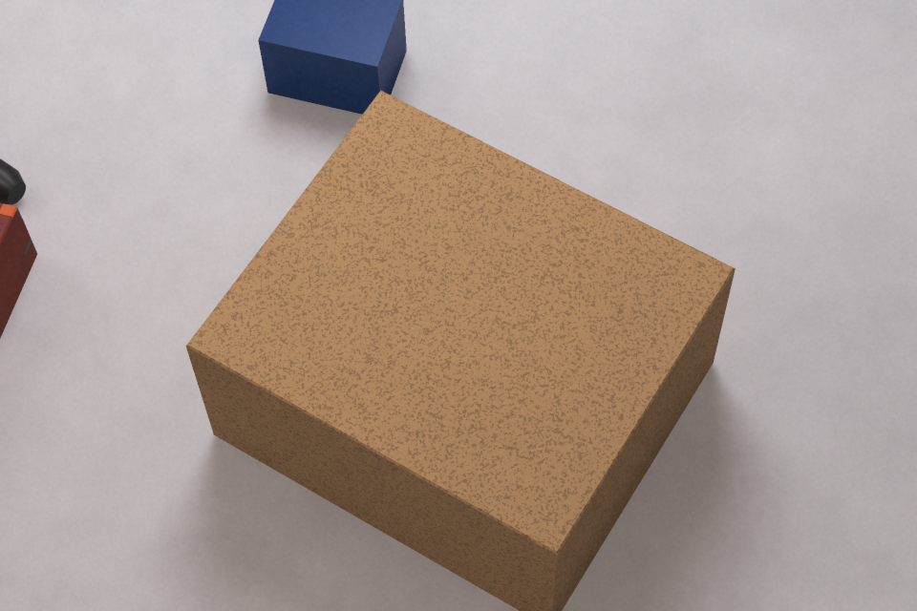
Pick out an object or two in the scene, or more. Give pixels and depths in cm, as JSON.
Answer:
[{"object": "box", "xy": [461, 352], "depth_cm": 75.2}]

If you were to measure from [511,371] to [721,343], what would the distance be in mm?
144

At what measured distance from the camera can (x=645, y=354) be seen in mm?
751

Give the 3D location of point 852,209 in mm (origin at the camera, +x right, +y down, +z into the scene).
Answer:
(187, -45, 885)

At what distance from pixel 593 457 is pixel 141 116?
1.043 feet

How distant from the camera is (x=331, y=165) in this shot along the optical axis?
796 mm

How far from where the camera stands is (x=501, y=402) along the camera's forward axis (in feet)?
2.433

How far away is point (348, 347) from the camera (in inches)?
29.70

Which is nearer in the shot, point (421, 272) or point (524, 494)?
point (524, 494)

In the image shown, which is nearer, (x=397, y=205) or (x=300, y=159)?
(x=397, y=205)

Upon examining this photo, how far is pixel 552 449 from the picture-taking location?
0.732 meters

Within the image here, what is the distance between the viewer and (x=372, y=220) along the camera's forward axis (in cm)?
78.3

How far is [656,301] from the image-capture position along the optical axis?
0.762 meters

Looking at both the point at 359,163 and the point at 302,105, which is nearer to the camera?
the point at 359,163

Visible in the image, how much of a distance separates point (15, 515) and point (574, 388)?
0.258m

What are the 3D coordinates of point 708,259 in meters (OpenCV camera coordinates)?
(0.103, -0.019, 0.771)

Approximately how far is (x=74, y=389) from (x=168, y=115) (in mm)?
152

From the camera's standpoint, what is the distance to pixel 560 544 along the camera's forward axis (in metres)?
0.713
